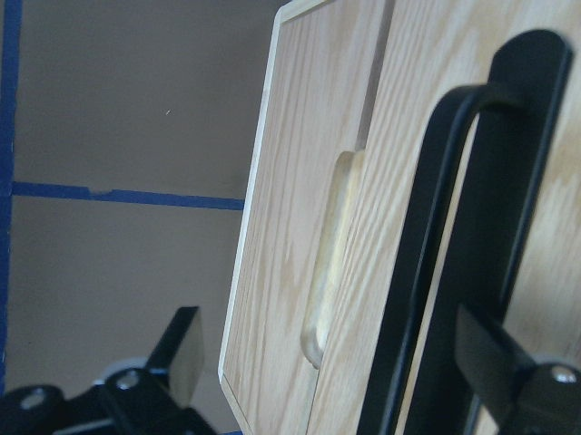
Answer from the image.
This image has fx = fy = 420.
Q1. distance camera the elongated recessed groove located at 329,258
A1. It's 24.6 cm away.

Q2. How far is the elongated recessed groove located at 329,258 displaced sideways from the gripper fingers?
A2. Estimate: 0.4 cm to the right.

